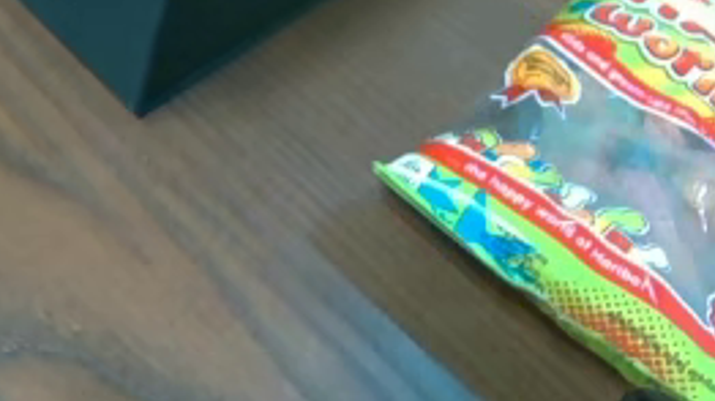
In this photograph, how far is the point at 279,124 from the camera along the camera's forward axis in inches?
10.26

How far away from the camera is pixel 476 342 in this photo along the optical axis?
0.806ft

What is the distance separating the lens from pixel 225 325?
0.728 ft

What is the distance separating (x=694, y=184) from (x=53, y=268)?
0.573ft

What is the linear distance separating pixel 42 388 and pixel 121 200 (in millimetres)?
55

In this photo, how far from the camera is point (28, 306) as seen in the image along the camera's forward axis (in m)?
0.205

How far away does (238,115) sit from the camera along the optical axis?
257 millimetres

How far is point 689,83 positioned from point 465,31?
0.068 metres

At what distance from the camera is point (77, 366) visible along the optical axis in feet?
0.665

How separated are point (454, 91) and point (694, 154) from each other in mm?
69

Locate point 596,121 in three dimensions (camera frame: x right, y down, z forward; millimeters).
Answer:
(65, -23, 268)

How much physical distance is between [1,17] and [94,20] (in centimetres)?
3.7

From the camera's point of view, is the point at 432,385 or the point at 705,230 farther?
the point at 705,230

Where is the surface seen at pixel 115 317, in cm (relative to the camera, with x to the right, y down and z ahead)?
(-5.9, 2.9, 21.2)

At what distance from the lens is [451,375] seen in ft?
0.782

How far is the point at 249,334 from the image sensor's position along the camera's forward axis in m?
0.223

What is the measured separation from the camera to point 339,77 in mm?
279

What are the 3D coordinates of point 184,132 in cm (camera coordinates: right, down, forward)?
(-4.9, -1.9, 24.7)

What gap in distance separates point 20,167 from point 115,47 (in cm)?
4.2
